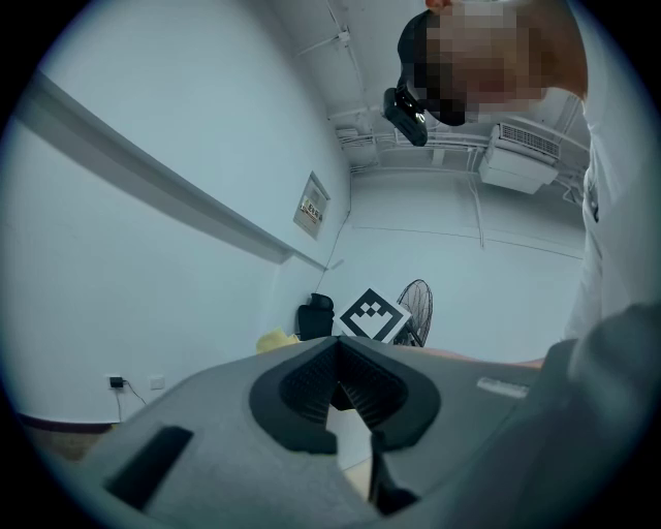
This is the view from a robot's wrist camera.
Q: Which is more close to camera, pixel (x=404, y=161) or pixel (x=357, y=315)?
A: pixel (x=357, y=315)
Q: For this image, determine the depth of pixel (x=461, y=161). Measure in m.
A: about 1.6 metres
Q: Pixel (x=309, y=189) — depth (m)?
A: about 1.4 metres
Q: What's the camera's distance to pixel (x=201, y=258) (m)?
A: about 0.8 metres
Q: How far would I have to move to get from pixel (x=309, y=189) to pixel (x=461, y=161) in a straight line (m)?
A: about 2.2 metres
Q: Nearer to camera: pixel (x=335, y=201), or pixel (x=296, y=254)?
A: pixel (x=296, y=254)
